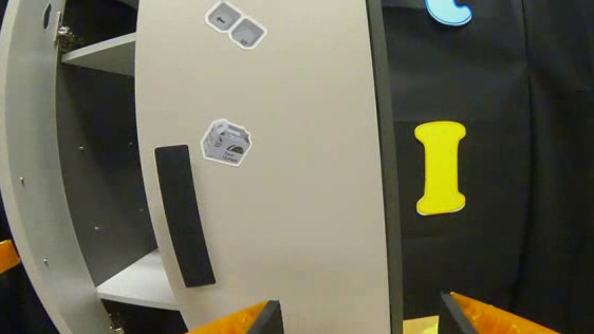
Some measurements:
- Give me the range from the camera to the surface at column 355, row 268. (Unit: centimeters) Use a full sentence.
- From the lens, the surface at column 355, row 268 is about 36.3 cm away.
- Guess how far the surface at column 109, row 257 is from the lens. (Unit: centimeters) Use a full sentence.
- The z-distance from the camera to the surface at column 109, row 257 is 53.5 cm.
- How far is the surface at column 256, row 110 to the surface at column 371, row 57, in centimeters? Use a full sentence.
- The distance of the surface at column 256, row 110 from the surface at column 371, row 57 is about 14.3 cm.
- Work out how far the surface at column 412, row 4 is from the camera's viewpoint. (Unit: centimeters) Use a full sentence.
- The surface at column 412, row 4 has a depth from the camera of 88.5 cm.
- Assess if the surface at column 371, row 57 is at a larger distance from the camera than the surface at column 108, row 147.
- No
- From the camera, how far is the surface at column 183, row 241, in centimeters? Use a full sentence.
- The distance between the lens and the surface at column 183, row 241 is 30.7 cm.
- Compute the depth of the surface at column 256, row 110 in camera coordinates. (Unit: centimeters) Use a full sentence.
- From where the picture was taken, the surface at column 256, row 110 is about 32.1 cm away.
